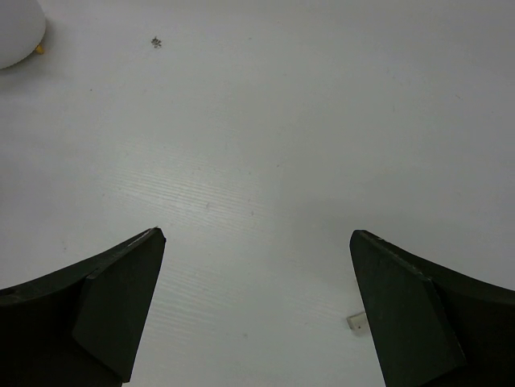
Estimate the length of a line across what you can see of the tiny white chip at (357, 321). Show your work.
Real size ~ 2.1 cm
Edges: (355, 314), (362, 334)
Apparent size = sqrt((362 - 355)**2 + (334 - 314)**2) = 21 px
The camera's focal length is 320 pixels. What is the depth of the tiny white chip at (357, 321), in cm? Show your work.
Depth = focal length * real size / apparent size = 320 * 2.1 / 21 = 32.0 cm
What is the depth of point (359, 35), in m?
0.464
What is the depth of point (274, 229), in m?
0.361
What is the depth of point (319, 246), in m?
0.352
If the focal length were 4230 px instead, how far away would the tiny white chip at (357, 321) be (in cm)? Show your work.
Depth = focal length * real size / apparent size = 4230 * 2.1 / 21 = 423.0 cm
